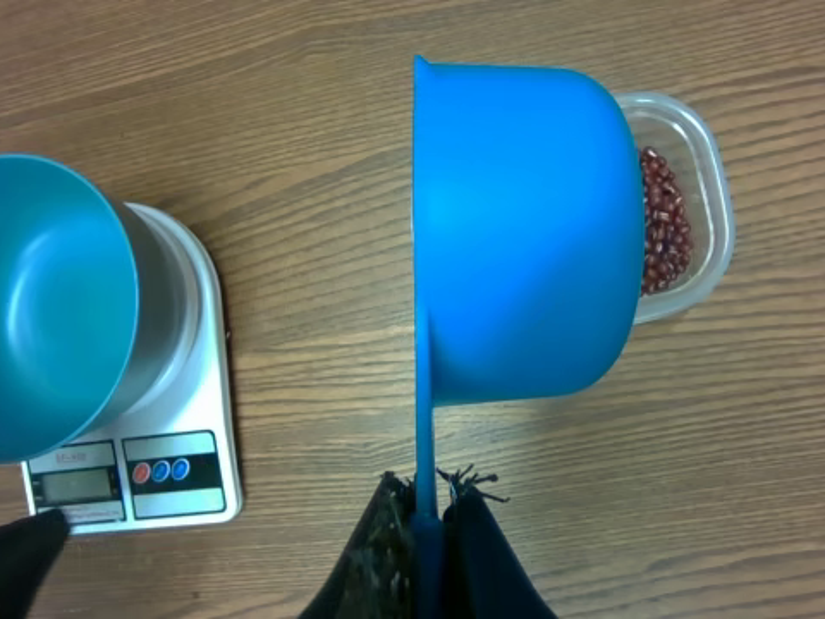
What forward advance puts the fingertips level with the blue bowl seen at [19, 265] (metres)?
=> 0.268 m
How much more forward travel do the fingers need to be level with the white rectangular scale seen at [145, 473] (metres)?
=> 0.216 m
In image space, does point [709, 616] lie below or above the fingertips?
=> below
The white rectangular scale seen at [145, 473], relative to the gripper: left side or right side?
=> left
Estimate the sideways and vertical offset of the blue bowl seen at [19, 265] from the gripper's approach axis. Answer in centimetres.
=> left: 28.1 cm and down: 5.5 cm
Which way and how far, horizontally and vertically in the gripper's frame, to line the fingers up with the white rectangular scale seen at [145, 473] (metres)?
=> left: 0.200 m and down: 0.183 m
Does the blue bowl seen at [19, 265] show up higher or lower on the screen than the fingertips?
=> higher
